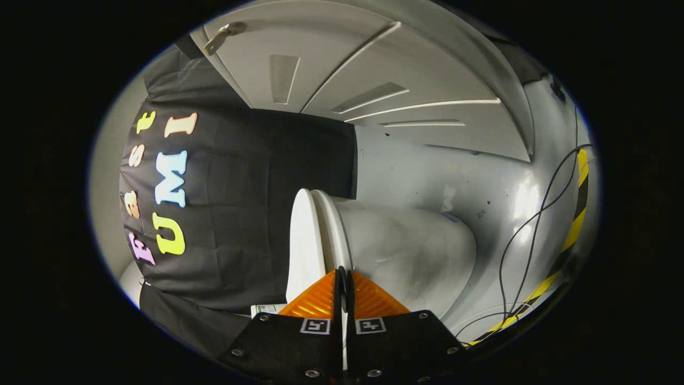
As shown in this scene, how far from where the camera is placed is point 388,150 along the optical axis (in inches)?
29.44

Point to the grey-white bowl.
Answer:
(412, 251)

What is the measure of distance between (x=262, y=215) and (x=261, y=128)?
0.585m

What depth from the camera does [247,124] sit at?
0.816 metres

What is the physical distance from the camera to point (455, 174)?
44.8 cm

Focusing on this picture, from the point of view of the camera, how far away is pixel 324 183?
105.8 cm

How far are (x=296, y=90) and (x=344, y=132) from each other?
0.950 m

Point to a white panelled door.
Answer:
(374, 79)

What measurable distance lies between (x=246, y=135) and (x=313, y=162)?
459 mm

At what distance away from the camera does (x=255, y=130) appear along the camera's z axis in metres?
0.845

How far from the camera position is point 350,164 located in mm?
1130

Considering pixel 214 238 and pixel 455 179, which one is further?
pixel 214 238

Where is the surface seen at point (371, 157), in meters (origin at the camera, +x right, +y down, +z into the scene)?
(0.125, -0.252, 0.891)

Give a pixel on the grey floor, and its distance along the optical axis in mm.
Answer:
(480, 177), 366 mm

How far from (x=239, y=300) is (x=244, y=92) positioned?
1.283 meters

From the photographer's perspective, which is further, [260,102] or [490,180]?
[490,180]

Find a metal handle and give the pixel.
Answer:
(221, 36)

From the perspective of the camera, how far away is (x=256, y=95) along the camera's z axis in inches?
9.00

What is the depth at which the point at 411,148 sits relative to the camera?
608 mm

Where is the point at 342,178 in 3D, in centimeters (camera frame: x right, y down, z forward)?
(-3.3, -15.4, 111.2)
